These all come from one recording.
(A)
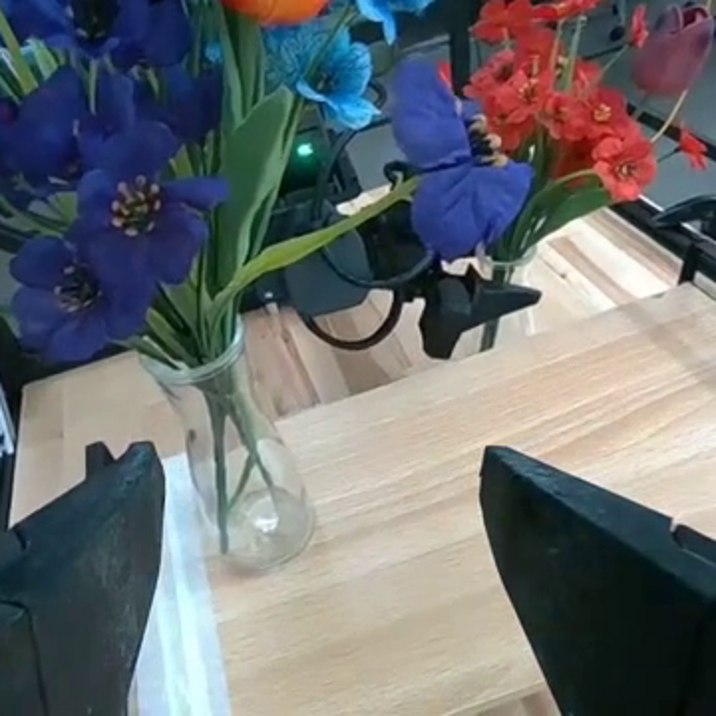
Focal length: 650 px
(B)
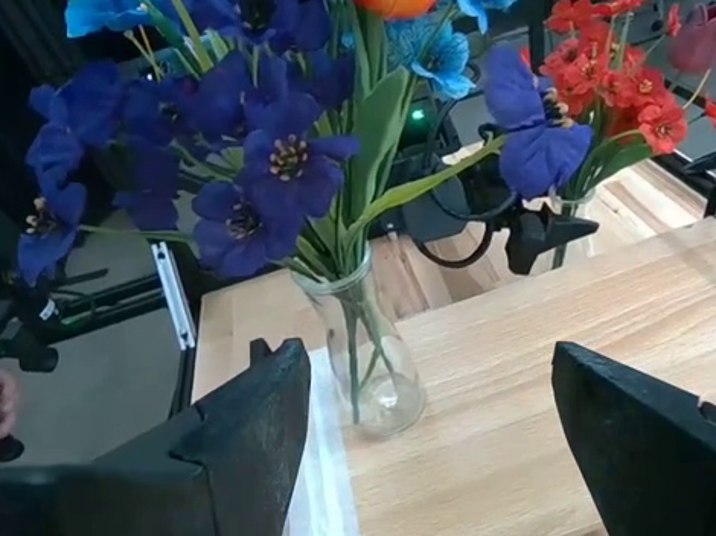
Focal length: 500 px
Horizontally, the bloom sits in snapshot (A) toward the left.
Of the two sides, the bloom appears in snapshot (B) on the left.
